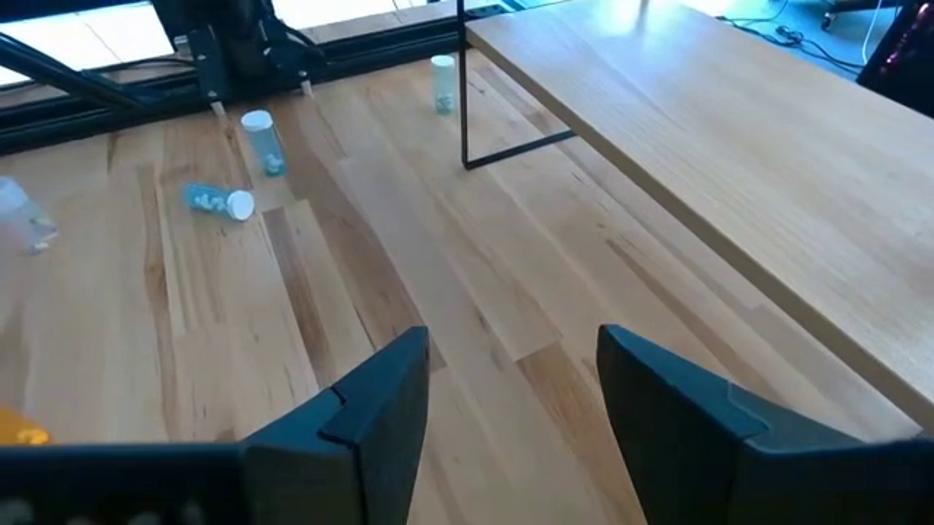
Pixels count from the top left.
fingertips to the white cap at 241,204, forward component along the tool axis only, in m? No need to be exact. 0.33 m in the pointing direction.
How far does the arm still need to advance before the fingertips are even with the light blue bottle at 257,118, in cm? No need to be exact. Around 37 cm to go.
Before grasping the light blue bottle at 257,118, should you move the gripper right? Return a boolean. false
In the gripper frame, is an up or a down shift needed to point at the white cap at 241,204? Shift down.
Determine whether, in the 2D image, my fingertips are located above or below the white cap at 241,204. The fingertips appear below the white cap at 241,204 in the 2D image.
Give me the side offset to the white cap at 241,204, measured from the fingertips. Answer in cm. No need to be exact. 23 cm left, roughly.
